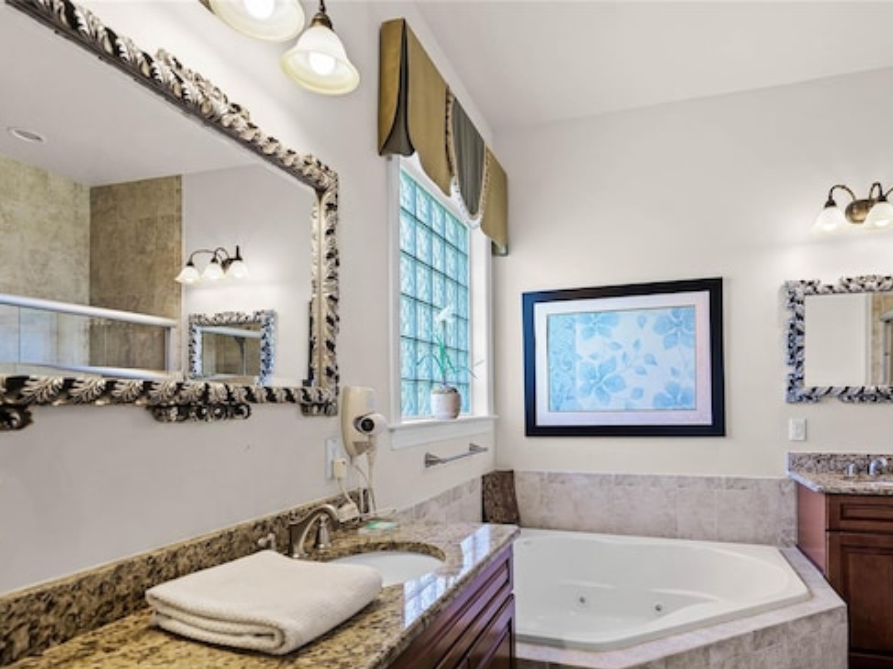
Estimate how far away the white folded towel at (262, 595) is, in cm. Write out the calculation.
Opposite edges: (145, 598), (381, 581)
Real size: about 40.0 cm
Size in the image = sqrt((381 - 145)^2 + (598 - 581)^2) = 237 px
Focal length: about 560 px
Depth = focal length * real size / size in the image = 560 * 40.0 / 237 = 94.5 cm
